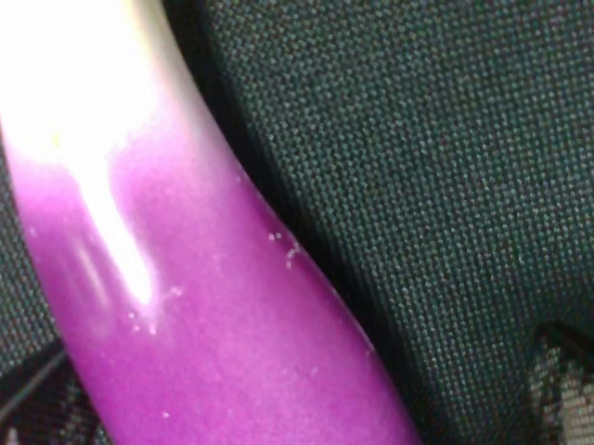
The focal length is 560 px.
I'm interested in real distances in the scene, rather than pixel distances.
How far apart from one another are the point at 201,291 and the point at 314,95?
0.181 feet

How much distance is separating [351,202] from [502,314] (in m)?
0.046

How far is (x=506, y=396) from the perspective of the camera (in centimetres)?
14.2

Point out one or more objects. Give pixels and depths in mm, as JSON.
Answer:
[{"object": "eggplant", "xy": [187, 306], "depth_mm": 90}]

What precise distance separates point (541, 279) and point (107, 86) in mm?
106

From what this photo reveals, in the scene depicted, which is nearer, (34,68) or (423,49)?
(34,68)

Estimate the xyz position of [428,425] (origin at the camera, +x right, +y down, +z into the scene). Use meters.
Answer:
(0.032, 0.051, 0.142)

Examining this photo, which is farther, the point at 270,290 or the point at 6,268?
the point at 6,268

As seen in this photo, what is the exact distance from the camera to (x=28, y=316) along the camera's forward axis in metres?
0.130

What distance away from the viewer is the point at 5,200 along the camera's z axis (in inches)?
4.91

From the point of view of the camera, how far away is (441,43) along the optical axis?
12.4 centimetres

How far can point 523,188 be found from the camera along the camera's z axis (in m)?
0.132

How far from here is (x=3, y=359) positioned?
13.2cm

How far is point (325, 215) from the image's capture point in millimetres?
130

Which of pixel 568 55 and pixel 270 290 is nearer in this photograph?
pixel 270 290

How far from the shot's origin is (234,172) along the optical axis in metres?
0.099

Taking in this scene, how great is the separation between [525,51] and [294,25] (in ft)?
0.167

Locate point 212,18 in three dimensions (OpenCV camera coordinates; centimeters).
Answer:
(-1.8, -4.3, 12.0)
